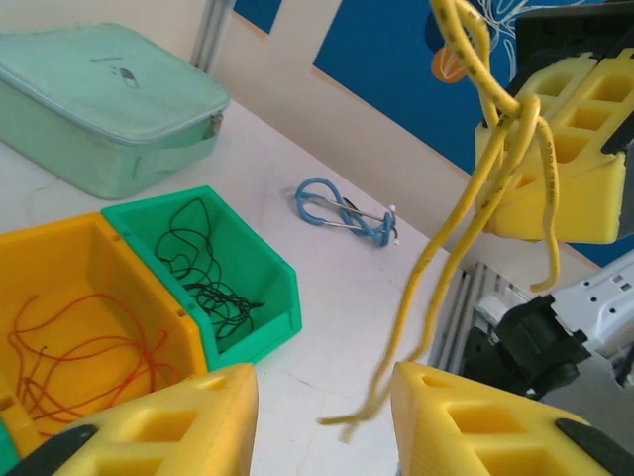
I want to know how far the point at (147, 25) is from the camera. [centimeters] It's roughly 70.3 centimeters from the lens.
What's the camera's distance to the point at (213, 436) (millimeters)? Estimated at 62 millimeters.
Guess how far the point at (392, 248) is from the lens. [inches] About 25.8 inches from the camera.
